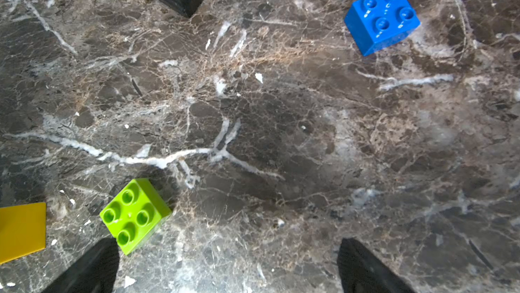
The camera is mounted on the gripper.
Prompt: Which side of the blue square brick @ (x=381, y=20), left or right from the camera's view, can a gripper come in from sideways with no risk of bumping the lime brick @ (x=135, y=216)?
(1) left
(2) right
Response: 2

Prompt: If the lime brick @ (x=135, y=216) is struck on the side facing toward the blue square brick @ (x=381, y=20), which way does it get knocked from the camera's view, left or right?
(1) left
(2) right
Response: 1

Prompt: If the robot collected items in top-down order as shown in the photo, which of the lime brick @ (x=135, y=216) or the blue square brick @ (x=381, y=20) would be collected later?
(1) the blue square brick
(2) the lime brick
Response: 2

